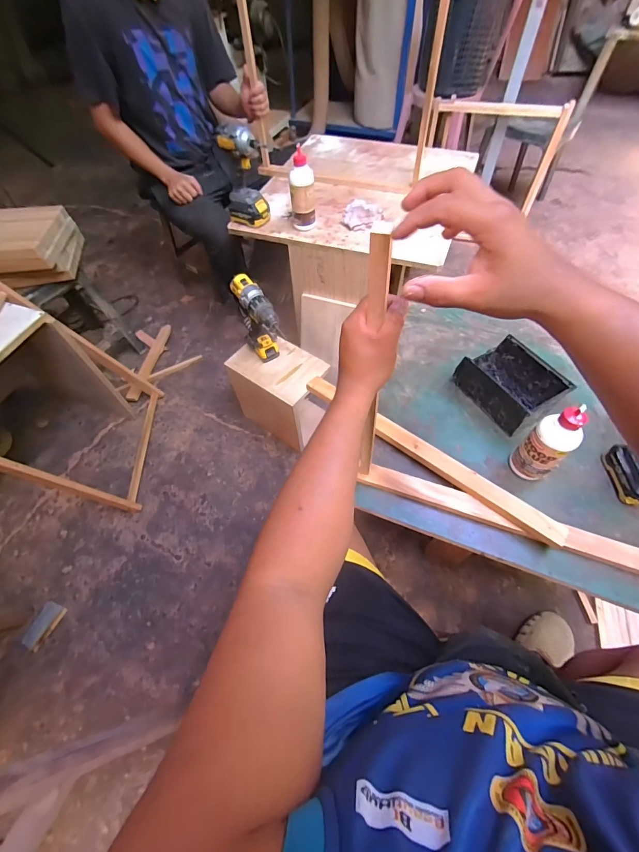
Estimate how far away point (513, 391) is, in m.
0.743
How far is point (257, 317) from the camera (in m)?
0.990
